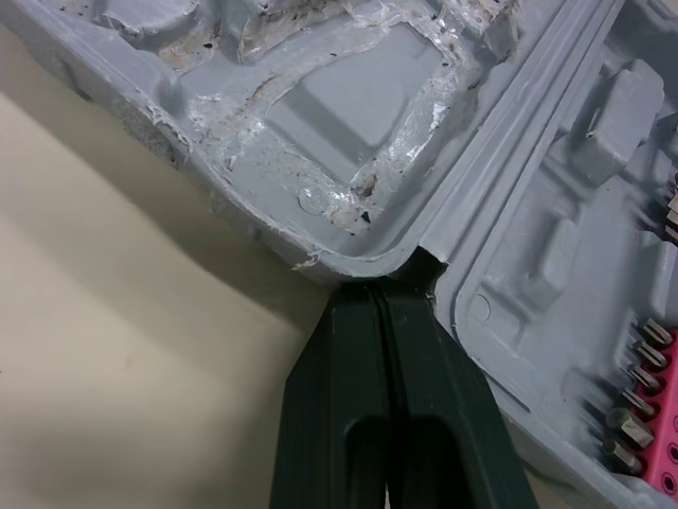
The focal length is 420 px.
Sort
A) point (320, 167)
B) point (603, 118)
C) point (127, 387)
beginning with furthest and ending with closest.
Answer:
point (603, 118)
point (320, 167)
point (127, 387)

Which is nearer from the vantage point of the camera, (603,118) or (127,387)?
(127,387)

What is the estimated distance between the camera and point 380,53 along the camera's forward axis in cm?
12.4

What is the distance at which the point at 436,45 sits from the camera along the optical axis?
13.6cm

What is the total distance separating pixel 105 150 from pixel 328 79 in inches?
2.33

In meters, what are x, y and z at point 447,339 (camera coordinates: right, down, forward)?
(0.020, 0.015, 0.074)

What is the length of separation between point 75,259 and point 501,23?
0.153m

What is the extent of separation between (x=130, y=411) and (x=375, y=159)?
0.081 metres

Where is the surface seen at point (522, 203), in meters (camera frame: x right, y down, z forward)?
(0.055, -0.016, 0.121)

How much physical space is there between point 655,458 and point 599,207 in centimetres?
7.6

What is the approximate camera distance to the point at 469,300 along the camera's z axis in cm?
8.9

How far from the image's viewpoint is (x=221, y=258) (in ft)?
0.305

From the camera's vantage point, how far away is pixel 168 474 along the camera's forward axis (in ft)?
0.250

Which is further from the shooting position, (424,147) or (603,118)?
(603,118)

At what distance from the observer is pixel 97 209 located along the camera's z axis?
8.7 centimetres

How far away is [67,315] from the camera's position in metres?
0.079

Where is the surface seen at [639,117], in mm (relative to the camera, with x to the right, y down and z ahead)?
(110, -51, 148)

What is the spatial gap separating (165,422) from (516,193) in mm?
95

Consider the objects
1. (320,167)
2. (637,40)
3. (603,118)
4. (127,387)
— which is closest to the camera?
(127,387)

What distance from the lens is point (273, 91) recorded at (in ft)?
0.348

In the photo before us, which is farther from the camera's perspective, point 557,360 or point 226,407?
point 557,360

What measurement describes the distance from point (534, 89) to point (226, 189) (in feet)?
0.341

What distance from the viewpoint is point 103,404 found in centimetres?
7.6
